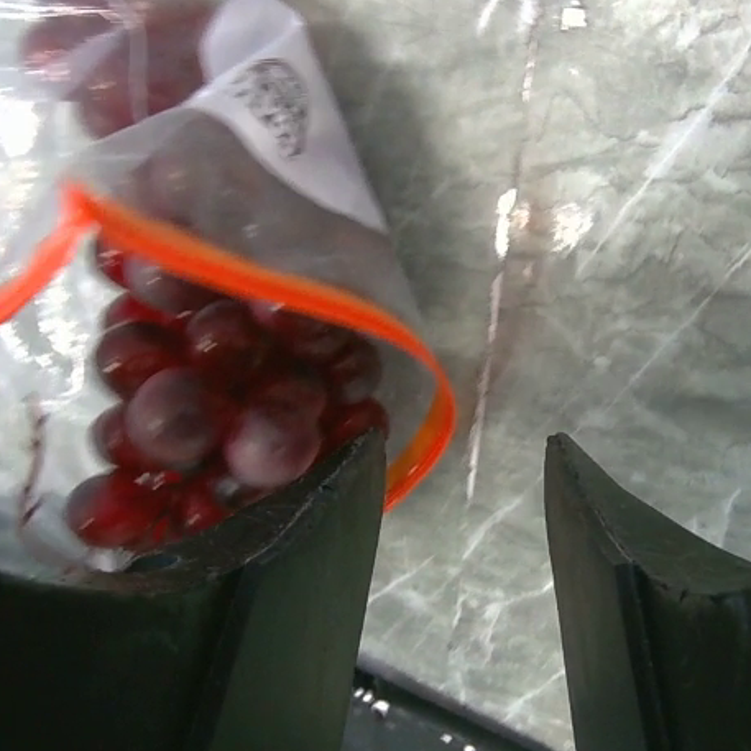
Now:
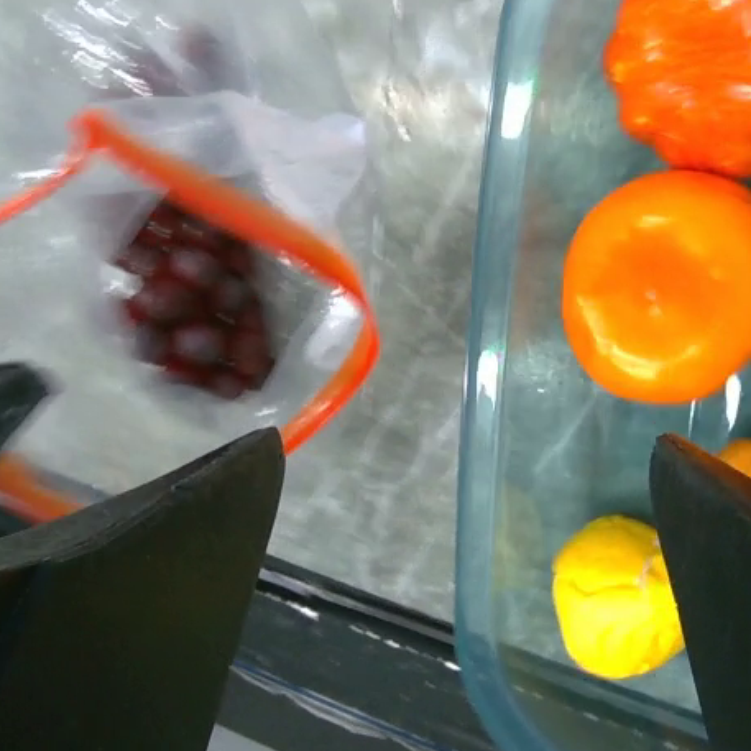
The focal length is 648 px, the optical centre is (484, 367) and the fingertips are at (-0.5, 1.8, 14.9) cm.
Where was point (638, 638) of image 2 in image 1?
out of view
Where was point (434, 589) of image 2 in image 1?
[562, 724]
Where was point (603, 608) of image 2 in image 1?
out of view
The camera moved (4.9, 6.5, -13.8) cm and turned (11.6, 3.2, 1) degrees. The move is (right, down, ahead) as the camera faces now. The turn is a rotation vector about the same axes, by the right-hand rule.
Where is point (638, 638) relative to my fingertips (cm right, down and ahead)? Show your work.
Match in image 1: out of view, so can't triangulate
Estimated depth ≈ 24.8 cm
Right of the camera = (x - centre x) × depth / focal length = (638 - 484) × 24.8 / 648 = 5.9 cm
Down from the camera = (y - centre y) × depth / focal length = (638 - 367) × 24.8 / 648 = 10.4 cm
Offset = (right, down, depth) - fingertips = (5.9, 10.4, 24.8) - (-0.5, 1.8, 14.9) = (6.4, 8.6, 9.9) cm
Between the fingers? no
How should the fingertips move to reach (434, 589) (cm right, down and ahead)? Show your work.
Match in image 1: (562, 724)
Lens distortion: small
Without the rotation = (562, 724) rotated by (-11.6, -3.2, -1) degrees = (543, 915)
Shift in y = 915 - 589 = 326 px
Pixels from centre = 915 - 367 = 548 px
Depth = (focal length × move down - pixels from centre × move ahead) / shift = (648 × 6.5 - 548 × (-13.8)) / 326 = (4212 - (-7562.4)) / 326 = 11774.4 / 326 = 36.1 cm
Right of the camera = (x - centre x) × depth / focal length = (434 - 484) × 36.1 / 648 = -2.8 cm
Down from the camera = (y - centre y) × depth / focal length = (589 - 367) × 36.1 / 648 = 12.4 cm
Offset = (right, down, depth) - fingertips = (-2.8, 12.4, 36.1) - (-0.5, 1.8, 14.9) = (-2.3, 10.6, 21.2) cm
Between the fingers? no
